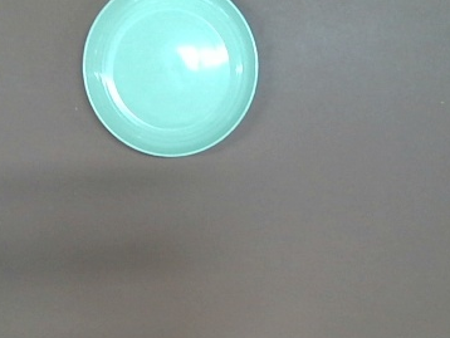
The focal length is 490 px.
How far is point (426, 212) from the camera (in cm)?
59.4
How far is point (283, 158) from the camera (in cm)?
58.8
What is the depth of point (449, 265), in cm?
60.7
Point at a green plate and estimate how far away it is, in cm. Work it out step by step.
Position in the image: (170, 67)
Edge pixels: (83, 66), (258, 66)
Apparent size = 258 - 83 = 175 px
True size ≈ 19.9 cm
Distance = focal length × true size / apparent size = 490 × 19.9 / 175 = 55.7 cm
